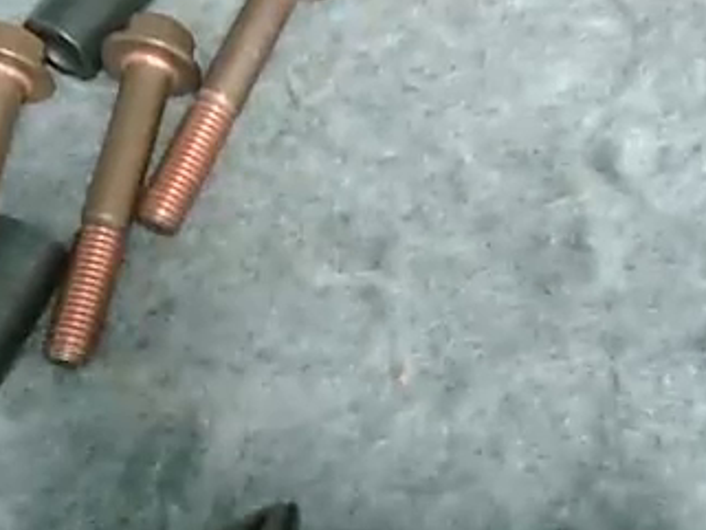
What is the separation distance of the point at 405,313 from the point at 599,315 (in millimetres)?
35

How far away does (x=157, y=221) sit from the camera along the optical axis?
0.20m

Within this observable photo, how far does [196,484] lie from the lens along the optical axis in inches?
6.80

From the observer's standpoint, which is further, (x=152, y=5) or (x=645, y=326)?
(x=152, y=5)

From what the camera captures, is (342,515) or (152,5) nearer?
(342,515)

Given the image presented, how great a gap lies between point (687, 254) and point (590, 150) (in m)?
0.03

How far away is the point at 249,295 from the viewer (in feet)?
0.63

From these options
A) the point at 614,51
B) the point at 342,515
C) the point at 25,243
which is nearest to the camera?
the point at 342,515

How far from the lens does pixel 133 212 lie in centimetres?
19.9

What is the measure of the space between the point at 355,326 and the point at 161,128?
0.209ft

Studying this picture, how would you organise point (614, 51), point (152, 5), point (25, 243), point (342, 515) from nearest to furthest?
point (342, 515), point (25, 243), point (614, 51), point (152, 5)

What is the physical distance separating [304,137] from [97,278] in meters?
0.05

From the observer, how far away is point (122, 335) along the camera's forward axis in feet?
0.62

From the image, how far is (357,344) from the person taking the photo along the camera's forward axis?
18.2cm

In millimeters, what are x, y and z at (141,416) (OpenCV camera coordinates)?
(-39, 28, 181)

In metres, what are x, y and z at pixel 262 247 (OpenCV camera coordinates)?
(-0.018, -0.003, 0.196)

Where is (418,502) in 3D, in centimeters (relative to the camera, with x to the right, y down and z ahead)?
(1.1, 4.0, 16.6)

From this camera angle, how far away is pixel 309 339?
0.605ft

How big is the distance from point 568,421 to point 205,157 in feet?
0.29

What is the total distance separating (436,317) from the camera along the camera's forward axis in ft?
0.60

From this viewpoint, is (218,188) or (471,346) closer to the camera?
(471,346)

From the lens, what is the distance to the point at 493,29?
215 mm

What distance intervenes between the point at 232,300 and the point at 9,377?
0.146 feet
